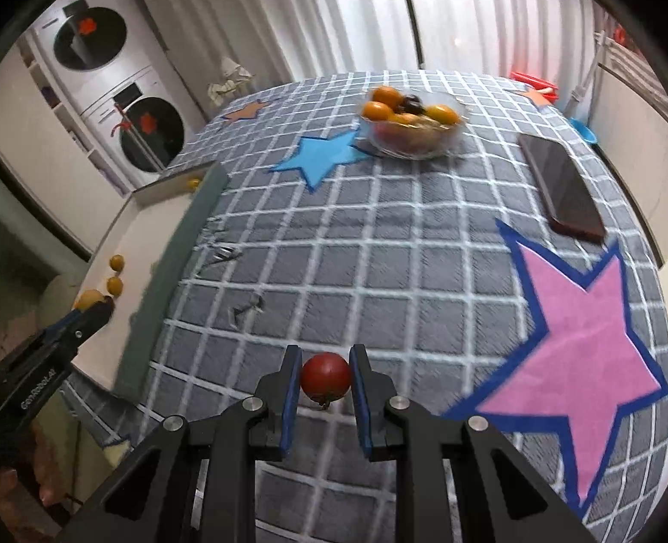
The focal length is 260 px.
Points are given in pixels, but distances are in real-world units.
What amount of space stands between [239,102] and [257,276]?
58.8 centimetres

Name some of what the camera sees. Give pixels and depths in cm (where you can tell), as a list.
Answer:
- red tomato (326, 376): 10.2 cm
- checked tablecloth (373, 252): 19.6 cm
- glass bowl (410, 144)

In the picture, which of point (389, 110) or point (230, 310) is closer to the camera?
point (230, 310)

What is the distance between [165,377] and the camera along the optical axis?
0.176m

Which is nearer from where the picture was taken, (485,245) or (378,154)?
(485,245)

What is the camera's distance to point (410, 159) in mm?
247

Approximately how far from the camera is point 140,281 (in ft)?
0.815

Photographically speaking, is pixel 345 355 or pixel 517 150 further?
pixel 517 150

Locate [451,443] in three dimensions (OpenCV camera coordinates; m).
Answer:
(0.036, 0.050, 0.061)

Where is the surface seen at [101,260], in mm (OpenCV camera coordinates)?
(-351, -23, 285)

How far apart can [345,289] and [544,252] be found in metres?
0.164

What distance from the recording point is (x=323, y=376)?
102mm

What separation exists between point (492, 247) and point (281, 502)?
8.95 inches

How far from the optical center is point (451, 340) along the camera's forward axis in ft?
0.484

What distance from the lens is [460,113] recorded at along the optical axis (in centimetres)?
21.6

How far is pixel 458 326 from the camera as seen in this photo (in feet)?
0.496

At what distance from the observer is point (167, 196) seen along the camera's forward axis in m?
0.342

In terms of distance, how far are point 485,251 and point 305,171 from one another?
20.1 cm
